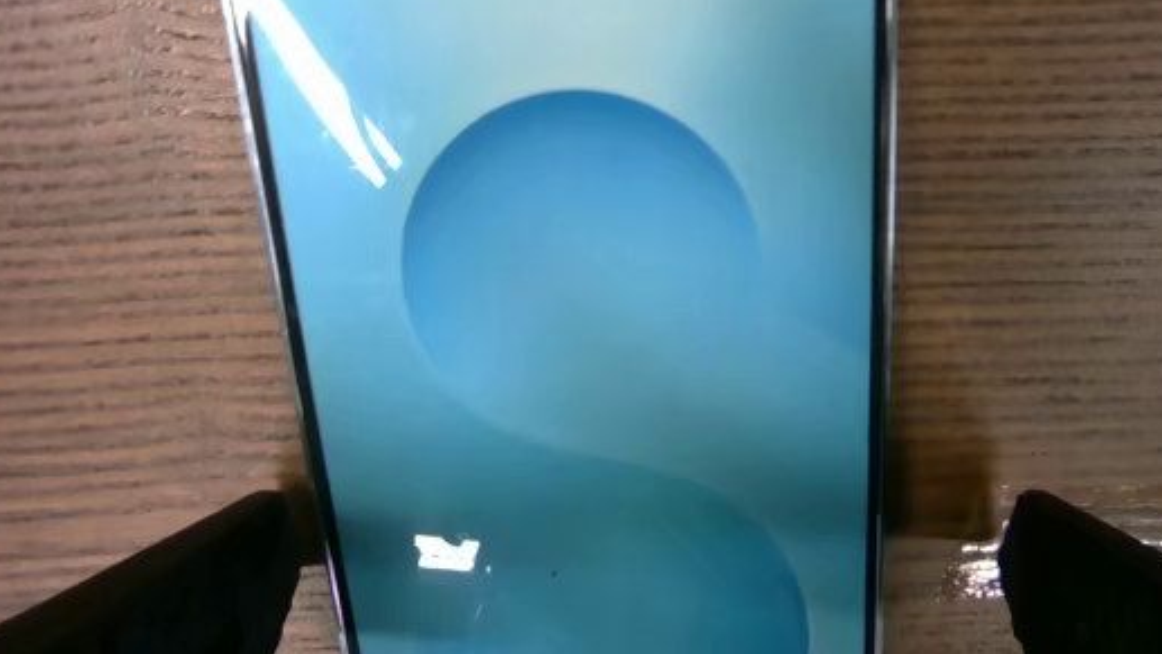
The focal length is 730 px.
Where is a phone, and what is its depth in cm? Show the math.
Location: (567, 73)
Edges: (275, 271), (888, 271)
Apparent size = 888 - 275 = 613 px
True size ≈ 7.5 cm
Distance from the camera = focal length · true size / apparent size = 730 · 7.5 / 613 = 8.9 cm
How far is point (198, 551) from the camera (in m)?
0.075
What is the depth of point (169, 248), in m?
0.091
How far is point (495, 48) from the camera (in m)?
0.082
